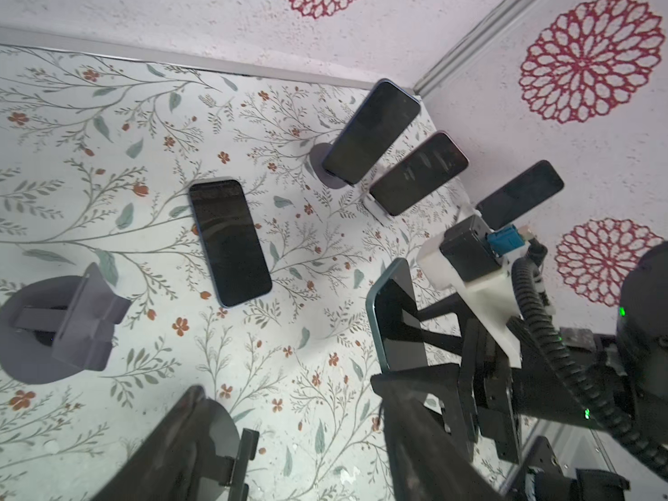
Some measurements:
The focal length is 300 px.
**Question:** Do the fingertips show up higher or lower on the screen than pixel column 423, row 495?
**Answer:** higher

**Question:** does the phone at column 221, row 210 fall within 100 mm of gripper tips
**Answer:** no

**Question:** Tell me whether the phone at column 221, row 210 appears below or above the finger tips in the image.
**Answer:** above

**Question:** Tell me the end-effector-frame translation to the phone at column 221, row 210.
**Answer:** left by 91 mm, down by 62 mm, forward by 283 mm

